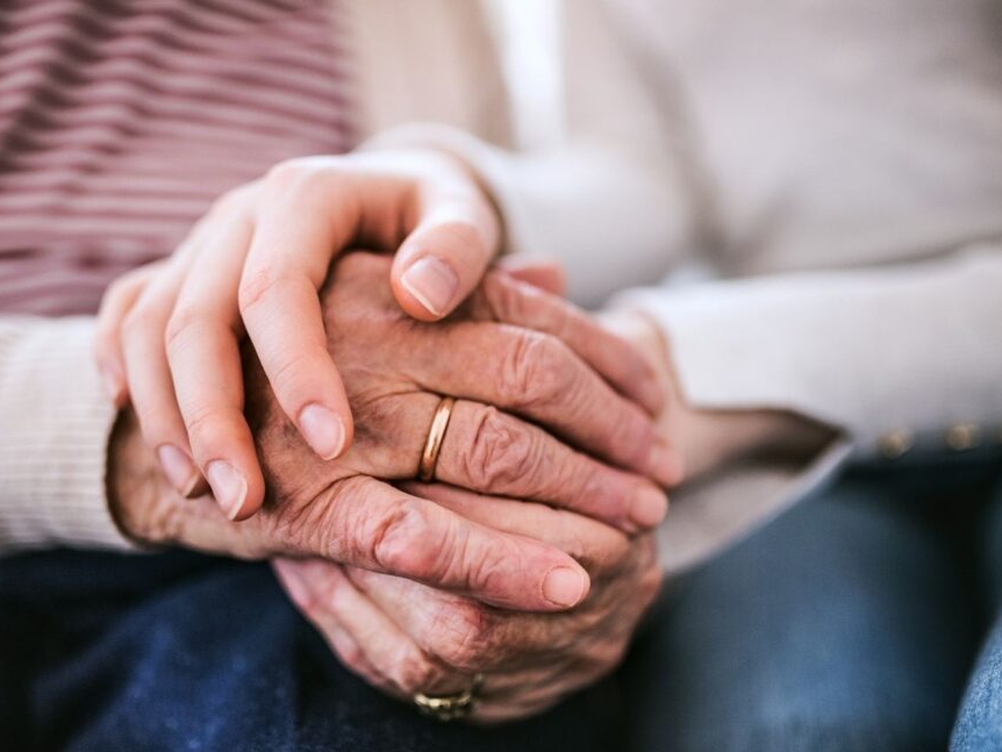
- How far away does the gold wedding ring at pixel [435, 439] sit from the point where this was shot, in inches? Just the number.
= 8.4
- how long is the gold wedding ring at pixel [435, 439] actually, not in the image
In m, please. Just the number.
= 0.021
